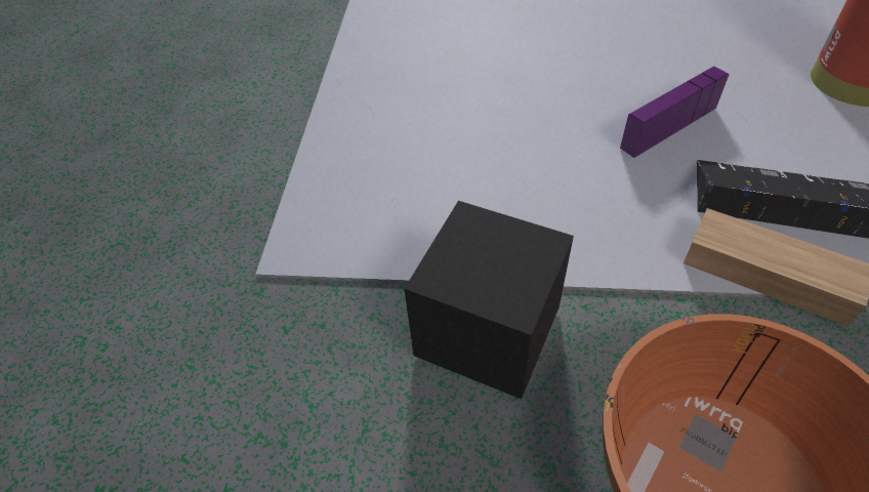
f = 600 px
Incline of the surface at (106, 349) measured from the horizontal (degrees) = 0
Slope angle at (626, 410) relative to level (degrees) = 72
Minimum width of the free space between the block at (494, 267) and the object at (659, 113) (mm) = 138
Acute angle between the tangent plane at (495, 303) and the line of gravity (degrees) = 90
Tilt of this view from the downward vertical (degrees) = 40
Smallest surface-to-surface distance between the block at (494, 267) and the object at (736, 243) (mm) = 81
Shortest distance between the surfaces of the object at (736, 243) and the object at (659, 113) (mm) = 70
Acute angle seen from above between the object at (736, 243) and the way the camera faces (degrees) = 56
